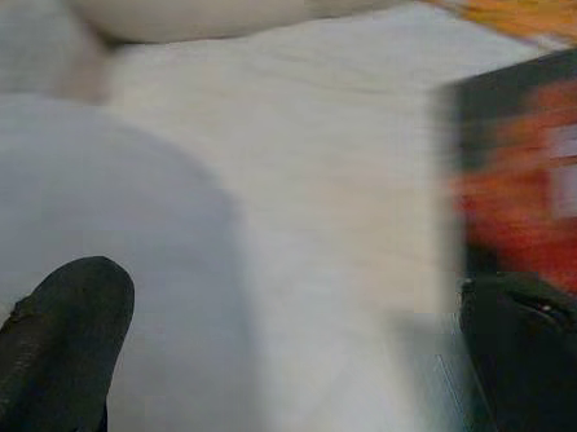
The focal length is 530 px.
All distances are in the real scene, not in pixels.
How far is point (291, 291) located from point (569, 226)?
0.738ft

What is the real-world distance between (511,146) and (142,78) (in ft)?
2.327

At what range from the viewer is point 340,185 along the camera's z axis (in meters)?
0.556

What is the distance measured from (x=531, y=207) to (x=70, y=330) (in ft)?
0.749

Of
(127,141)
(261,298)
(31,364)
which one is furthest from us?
(261,298)

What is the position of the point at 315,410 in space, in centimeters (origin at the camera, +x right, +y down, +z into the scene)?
(1.7, 12.3, 32.7)

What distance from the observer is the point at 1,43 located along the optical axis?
0.551m

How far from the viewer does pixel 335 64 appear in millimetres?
855

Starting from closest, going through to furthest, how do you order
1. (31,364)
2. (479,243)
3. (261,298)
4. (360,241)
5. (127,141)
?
(31,364)
(479,243)
(127,141)
(261,298)
(360,241)

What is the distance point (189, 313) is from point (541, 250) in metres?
0.165

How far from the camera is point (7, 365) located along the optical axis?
6.2 centimetres

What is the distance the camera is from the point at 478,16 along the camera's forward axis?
3.256ft

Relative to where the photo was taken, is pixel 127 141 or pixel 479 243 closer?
pixel 479 243

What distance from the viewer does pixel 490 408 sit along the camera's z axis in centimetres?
8.9

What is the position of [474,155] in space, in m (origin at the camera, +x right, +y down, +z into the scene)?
(0.091, -0.029, 0.266)

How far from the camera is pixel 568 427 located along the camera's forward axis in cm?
7.1

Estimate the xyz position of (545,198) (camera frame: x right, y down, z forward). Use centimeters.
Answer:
(11.6, -0.7, 24.6)

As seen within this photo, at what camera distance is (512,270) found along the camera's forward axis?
0.250 m

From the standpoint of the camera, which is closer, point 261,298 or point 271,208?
point 261,298

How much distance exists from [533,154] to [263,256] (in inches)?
10.06

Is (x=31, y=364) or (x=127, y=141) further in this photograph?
(x=127, y=141)

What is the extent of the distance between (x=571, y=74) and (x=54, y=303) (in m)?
0.244

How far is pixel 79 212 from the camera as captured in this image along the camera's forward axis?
0.840 ft
